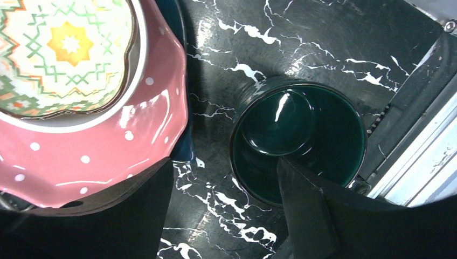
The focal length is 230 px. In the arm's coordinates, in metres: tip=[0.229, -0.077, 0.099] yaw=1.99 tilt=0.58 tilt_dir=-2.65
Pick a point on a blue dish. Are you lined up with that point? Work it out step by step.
Blue dish: pixel (183, 153)
Where the gripper would land: (224, 124)
Offset right in the image ≈ -0.035 m
Offset up in the image ≈ -0.019 m
Image right, in the arm's axes = (cos(yaw), sin(yaw)) = (cos(1.99), sin(1.99)) = (-0.407, 0.913)
Image up, in the arm's axes = (-sin(yaw), cos(yaw)) = (-0.913, -0.407)
Move = offset right × image right + offset up × image up = -0.035 × (-0.407, 0.913) + (-0.019) × (-0.913, -0.407) = (0.032, -0.024) m
New position = tip + move = (0.229, -0.077) + (0.032, -0.024) = (0.261, -0.101) m
Length of the move = √(0.032² + (-0.024)²) = 0.040 m
Lined up (within 0.02 m)? 0.040 ≥ 0.02, so no
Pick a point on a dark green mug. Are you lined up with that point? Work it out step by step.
Dark green mug: pixel (297, 120)
Where the gripper would land: (224, 124)
Offset right in the image ≈ 0.071 m
Offset up in the image ≈ 0.005 m
Image right, in the arm's axes = (cos(yaw), sin(yaw)) = (cos(1.99), sin(1.99)) = (-0.407, 0.913)
Image up, in the arm's axes = (-sin(yaw), cos(yaw)) = (-0.913, -0.407)
Move = offset right × image right + offset up × image up = 0.071 × (-0.407, 0.913) + 0.005 × (-0.913, -0.407) = (-0.033, 0.063) m
New position = tip + move = (0.229, -0.077) + (-0.033, 0.063) = (0.196, -0.014) m
Length of the move = √((-0.033)² + 0.063²) = 0.071 m
Lined up (within 0.02 m)? 0.071 ≥ 0.02, so no
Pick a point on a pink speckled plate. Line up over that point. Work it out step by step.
Pink speckled plate: pixel (59, 167)
Where the gripper would land: (224, 124)
Offset right in the image ≈ -0.139 m
Offset up in the image ≈ -0.025 m
Image right, in the arm's axes = (cos(yaw), sin(yaw)) = (cos(1.99), sin(1.99)) = (-0.407, 0.913)
Image up, in the arm's axes = (-sin(yaw), cos(yaw)) = (-0.913, -0.407)
Move = offset right × image right + offset up × image up = -0.139 × (-0.407, 0.913) + (-0.025) × (-0.913, -0.407) = (0.079, -0.117) m
New position = tip + move = (0.229, -0.077) + (0.079, -0.117) = (0.308, -0.194) m
Length of the move = √(0.079² + (-0.117)²) = 0.141 m
Lined up already (within 0.02 m)? 0.141 ≥ 0.02, so no
